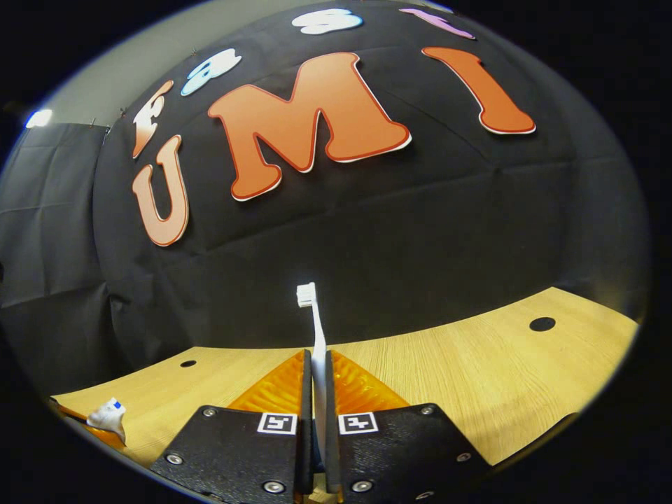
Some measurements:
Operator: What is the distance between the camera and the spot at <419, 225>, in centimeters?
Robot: 39.0
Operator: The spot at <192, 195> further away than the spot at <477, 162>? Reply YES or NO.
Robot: YES
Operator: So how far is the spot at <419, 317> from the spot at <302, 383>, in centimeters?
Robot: 37.4
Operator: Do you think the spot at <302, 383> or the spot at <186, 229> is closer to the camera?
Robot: spot at <302, 383>
